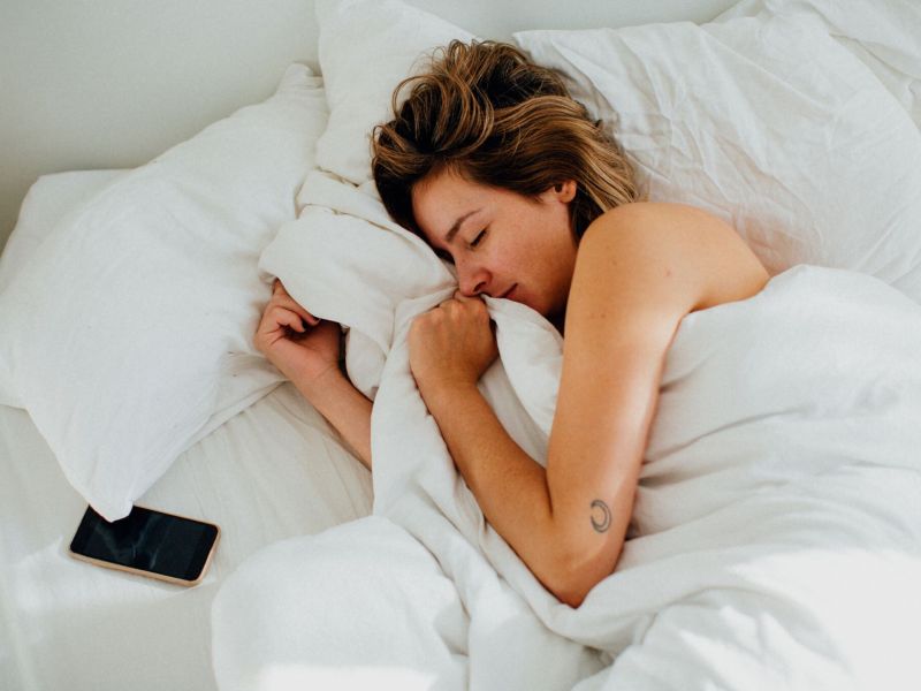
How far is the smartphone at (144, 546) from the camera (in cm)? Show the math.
Opposite edges: (78, 525), (211, 559)
Physical size across the view ≈ 17.8 cm
Size in the image = sqrt((211 - 78)^2 + (559 - 525)^2) = 137 px
Focal length ≈ 670 px
Distance from the camera = focal length * physical size / size in the image = 670 * 17.8 / 137 = 87.1 cm
